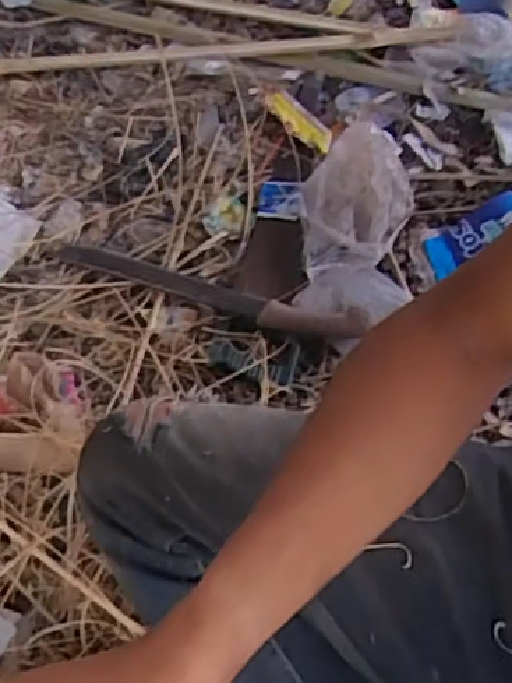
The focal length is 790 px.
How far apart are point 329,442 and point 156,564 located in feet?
0.81

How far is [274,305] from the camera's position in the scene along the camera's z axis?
36.01 inches

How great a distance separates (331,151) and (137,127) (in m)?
0.29

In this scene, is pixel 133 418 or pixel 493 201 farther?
pixel 493 201

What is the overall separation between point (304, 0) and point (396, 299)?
22.49 inches

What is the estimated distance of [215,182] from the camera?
102.6cm

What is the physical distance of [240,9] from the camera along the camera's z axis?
1.21 metres

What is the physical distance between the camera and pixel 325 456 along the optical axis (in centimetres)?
41.5

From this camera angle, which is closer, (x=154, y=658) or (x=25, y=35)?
(x=154, y=658)

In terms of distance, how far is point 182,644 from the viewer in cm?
35.5

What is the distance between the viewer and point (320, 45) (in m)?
1.14

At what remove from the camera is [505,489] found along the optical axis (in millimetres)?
549

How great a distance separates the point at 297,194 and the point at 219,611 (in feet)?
2.28

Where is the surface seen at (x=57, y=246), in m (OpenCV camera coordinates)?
(-0.248, -0.119, 0.983)

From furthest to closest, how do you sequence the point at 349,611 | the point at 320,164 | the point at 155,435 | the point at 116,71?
1. the point at 116,71
2. the point at 320,164
3. the point at 155,435
4. the point at 349,611

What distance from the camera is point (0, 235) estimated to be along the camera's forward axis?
970 millimetres

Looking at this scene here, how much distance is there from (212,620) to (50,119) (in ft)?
2.98

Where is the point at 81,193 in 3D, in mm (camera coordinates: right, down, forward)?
(-227, -193, 1026)

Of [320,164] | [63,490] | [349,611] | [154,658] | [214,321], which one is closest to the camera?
[154,658]

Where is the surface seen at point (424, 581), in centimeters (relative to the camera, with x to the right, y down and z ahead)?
(11.2, 15.9, 52.7)

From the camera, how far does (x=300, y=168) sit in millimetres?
1041

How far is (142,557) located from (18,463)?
229 mm

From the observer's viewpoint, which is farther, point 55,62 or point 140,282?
point 55,62
